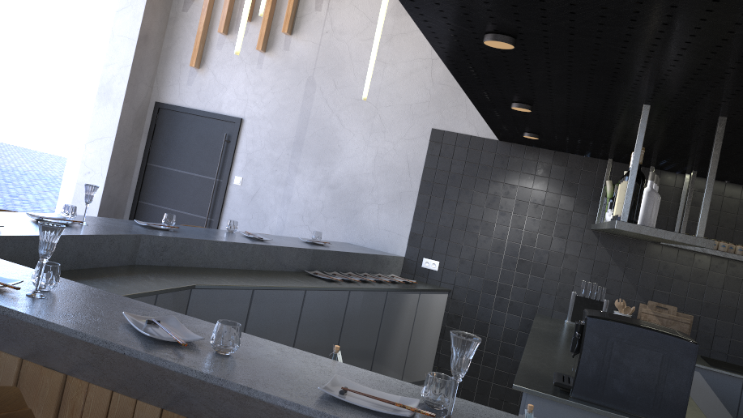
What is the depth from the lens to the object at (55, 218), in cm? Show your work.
Edge pixels: (27, 215), (83, 221)
Physical size parallel to the image plane ≈ 30.4 cm
Size in pixels = √((83 − 27)² + (221 − 215)²) = 56 px
Focal length ≈ 720 px
Distance = focal length × physical size / size in pixels = 720 × 30.4 / 56 = 390.9 cm
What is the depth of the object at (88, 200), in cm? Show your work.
Edge pixels: (97, 185), (82, 223)
Physical size parallel to the image plane ≈ 23.4 cm
Size in pixels = √((97 − 82)² + (223 − 185)²) = 41 px
Distance = focal length × physical size / size in pixels = 720 × 23.4 / 41 = 410.9 cm
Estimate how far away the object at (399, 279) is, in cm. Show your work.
Edge pixels: (379, 277), (416, 281)
Physical size parallel to the image plane ≈ 32.5 cm
Size in pixels = √((416 − 379)² + (281 − 277)²) = 37 px
Distance = focal length × physical size / size in pixels = 720 × 32.5 / 37 = 632.4 cm
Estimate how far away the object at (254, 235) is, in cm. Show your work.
Edge pixels: (240, 232), (271, 240)
Physical size parallel to the image plane ≈ 23.3 cm
Size in pixels = √((271 − 240)² + (240 − 232)²) = 32 px
Distance = focal length × physical size / size in pixels = 720 × 23.3 / 32 = 524.2 cm
